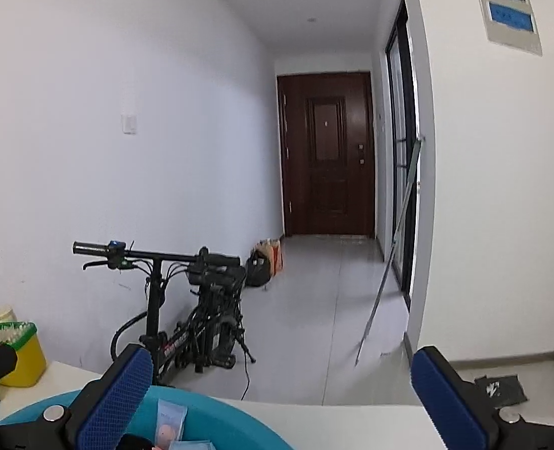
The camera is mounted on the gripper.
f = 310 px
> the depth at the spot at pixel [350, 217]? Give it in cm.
Depth: 393.8 cm.
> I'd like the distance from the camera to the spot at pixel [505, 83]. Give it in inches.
It's 43.0 in away.
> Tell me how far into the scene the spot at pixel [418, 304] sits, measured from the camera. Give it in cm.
147.5 cm from the camera.
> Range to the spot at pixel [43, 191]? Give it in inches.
33.6 in, roughly.
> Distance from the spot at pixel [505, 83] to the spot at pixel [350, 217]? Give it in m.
2.920 m
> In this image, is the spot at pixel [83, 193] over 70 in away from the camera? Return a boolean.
False
